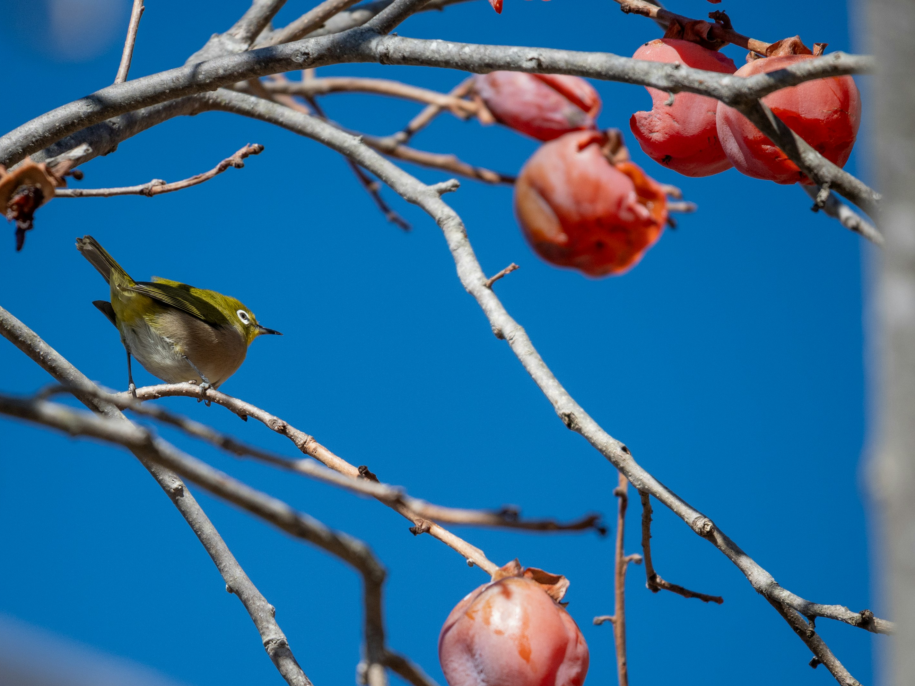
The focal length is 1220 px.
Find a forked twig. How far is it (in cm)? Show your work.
Pixel: (342, 467)
Edges: (109, 397), (601, 530)
Size in the image = sqrt((601 - 109)^2 + (530 - 397)^2) = 510 px
Real size: about 21.8 cm
Distance from the camera = focal length * real size / size in the image = 1220 * 21.8 / 510 = 52.1 cm
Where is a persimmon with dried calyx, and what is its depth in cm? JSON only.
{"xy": [515, 653], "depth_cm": 48.1}
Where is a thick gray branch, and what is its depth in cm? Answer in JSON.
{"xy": [562, 397], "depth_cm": 51.3}
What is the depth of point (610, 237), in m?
0.445
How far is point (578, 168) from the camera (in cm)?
43.5
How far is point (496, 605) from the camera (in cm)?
49.5
